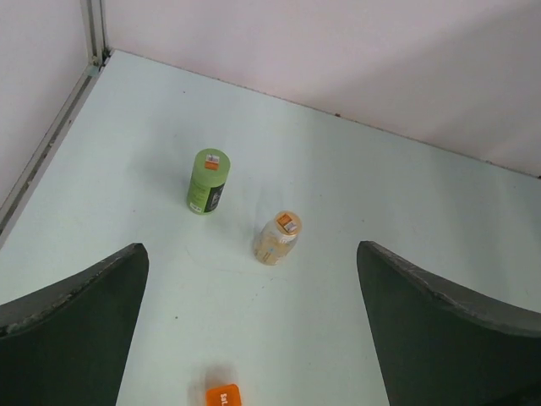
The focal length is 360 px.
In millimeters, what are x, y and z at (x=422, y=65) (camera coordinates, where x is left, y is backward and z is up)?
(-283, -688, 257)

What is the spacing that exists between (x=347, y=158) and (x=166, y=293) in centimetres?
43.5

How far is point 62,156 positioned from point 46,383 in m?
0.553

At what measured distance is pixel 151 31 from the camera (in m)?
0.674

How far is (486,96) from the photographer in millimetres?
730

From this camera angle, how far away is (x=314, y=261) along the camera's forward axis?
0.586 meters

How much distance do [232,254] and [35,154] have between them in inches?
13.72

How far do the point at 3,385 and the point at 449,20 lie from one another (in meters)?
0.738

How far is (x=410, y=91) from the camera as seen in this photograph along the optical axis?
2.413 ft

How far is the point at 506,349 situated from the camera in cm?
6.2

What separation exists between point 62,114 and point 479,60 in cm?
74.5

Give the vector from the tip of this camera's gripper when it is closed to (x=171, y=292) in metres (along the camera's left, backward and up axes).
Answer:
(0.129, -0.344, -0.103)

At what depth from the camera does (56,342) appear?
8.0 centimetres

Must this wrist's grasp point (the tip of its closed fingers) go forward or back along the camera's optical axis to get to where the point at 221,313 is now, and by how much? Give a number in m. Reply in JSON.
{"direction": "forward", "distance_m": 0.350}

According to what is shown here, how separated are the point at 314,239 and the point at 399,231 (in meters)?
0.174

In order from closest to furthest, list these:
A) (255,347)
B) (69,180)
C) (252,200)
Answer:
(255,347), (69,180), (252,200)

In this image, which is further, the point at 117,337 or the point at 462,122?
the point at 462,122

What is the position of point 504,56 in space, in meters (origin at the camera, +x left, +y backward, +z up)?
(-0.416, -0.661, 0.262)

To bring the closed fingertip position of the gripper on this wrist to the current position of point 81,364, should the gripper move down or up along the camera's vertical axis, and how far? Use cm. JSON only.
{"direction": "down", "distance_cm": 2.2}

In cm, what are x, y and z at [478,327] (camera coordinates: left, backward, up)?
(-3.9, -6.9, -2.3)

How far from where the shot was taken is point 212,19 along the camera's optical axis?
64.5 cm

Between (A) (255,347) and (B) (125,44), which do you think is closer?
(A) (255,347)

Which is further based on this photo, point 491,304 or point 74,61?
point 74,61

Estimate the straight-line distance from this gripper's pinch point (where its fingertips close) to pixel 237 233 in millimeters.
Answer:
424

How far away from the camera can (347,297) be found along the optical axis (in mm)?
570

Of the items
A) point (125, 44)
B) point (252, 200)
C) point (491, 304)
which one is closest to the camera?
point (491, 304)

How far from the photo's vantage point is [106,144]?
58.0 centimetres
